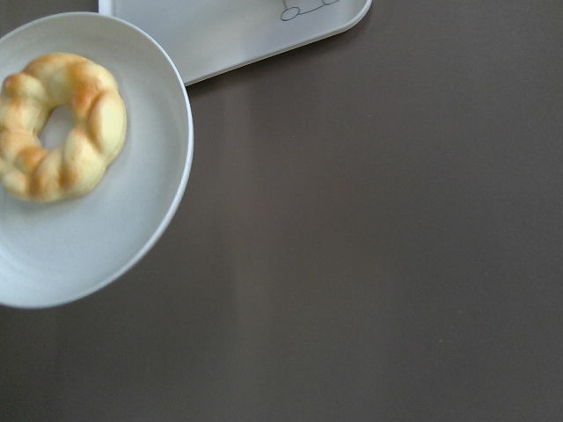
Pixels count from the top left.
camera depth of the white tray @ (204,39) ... 0.418 m
